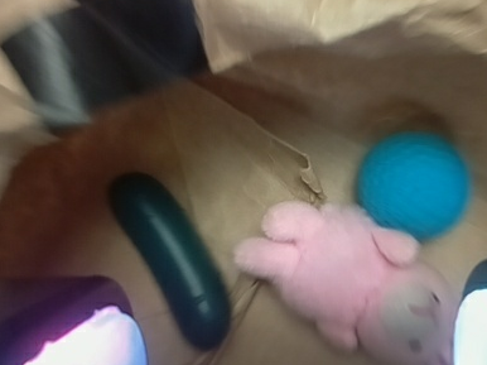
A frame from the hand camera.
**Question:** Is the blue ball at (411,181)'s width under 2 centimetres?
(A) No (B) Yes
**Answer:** A

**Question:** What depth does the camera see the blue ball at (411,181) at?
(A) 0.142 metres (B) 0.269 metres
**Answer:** A

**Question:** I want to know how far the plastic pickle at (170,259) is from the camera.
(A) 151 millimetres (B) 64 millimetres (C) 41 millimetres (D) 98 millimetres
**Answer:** A

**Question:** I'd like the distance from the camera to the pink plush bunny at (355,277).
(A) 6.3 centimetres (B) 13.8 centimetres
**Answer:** B

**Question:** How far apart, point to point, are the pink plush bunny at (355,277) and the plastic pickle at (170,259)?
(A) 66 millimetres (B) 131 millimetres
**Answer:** A

